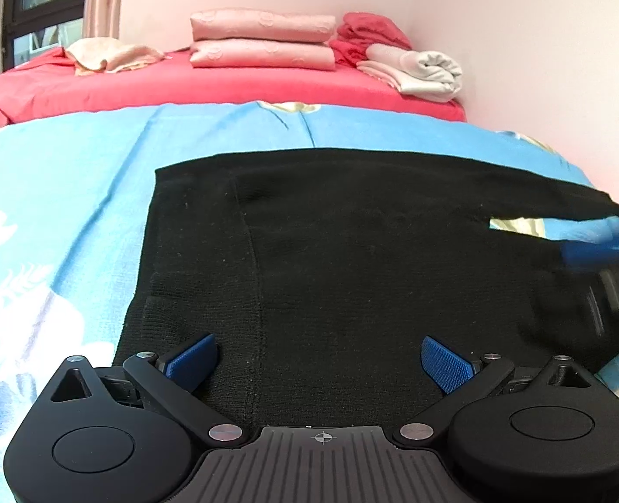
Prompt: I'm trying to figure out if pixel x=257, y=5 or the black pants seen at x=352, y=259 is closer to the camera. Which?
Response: The black pants seen at x=352, y=259.

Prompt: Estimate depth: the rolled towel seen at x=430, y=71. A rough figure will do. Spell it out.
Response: Ninety centimetres.

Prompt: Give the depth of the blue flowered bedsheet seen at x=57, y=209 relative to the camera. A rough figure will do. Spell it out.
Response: Twenty-four centimetres.

